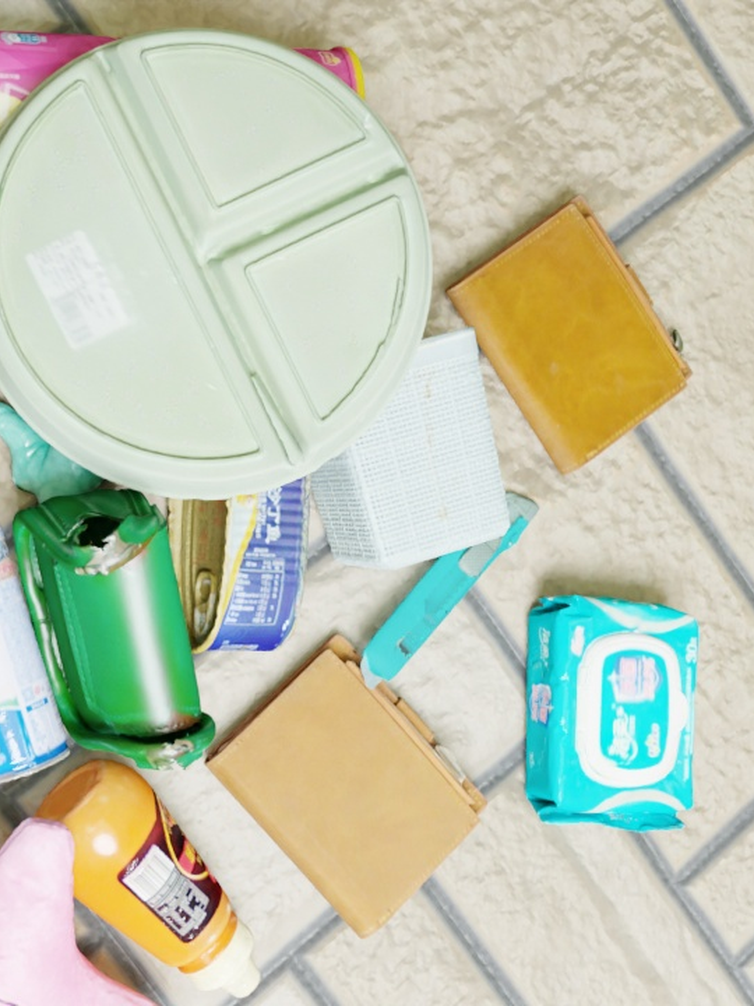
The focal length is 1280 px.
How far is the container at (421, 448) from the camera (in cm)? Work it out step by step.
Endpoints: (424, 338), (466, 548)
True size ≈ 11.4 cm
Apparent size = √((466 − 424)² + (548 − 338)²) = 214 px
Depth = focal length × true size ÷ apparent size = 1280 × 11.4 ÷ 214 = 68.2 cm
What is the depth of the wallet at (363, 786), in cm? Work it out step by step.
Endpoints: (268, 699), (434, 873)
True size ≈ 13.1 cm
Apparent size = √((434 − 268)² + (873 − 699)²) = 240 px
Depth = focal length × true size ÷ apparent size = 1280 × 13.1 ÷ 240 = 69.9 cm
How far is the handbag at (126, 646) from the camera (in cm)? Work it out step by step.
Endpoints: (81, 492), (149, 769)
True size ≈ 13.9 cm
Apparent size = √((149 − 81)² + (769 − 492)²) = 285 px
Depth = focal length × true size ÷ apparent size = 1280 × 13.9 ÷ 285 = 62.4 cm
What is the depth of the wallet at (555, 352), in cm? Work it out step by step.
Endpoints: (508, 244), (632, 430)
True size ≈ 13.0 cm
Apparent size = √((632 − 508)² + (430 − 244)²) = 224 px
Depth = focal length × true size ÷ apparent size = 1280 × 13.0 ÷ 224 = 74.3 cm
